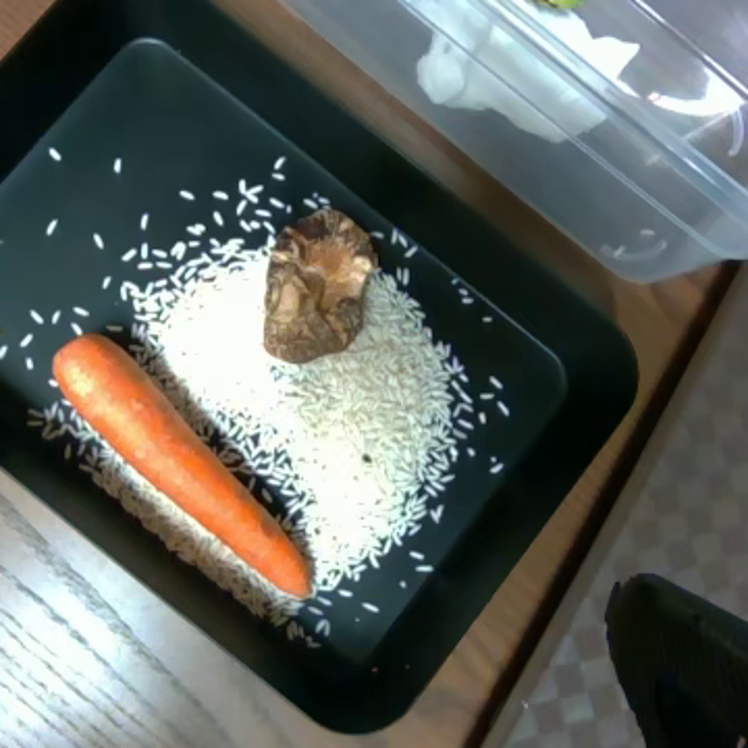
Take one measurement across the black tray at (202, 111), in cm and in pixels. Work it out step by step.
Real span ≈ 19.3 cm
Edges: (79, 528), (386, 143)
Span in pixels = sqrt((386 - 79)^2 + (528 - 143)^2) = 492 px
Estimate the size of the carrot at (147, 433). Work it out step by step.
Real span ≈ 12.9 cm
Edges: (70, 344), (286, 593)
Span in pixels = sqrt((286 - 70)^2 + (593 - 344)^2) = 330 px
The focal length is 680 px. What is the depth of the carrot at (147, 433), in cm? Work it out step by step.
Distance = focal length * real span / span in pixels = 680 * 12.9 / 330 = 26.6 cm
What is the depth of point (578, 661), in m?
0.28
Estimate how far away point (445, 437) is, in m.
0.29
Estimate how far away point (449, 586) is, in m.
0.27
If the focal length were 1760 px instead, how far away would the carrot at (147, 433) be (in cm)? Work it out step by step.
Distance = focal length * real span / span in pixels = 1760 * 12.9 / 330 = 68.8 cm
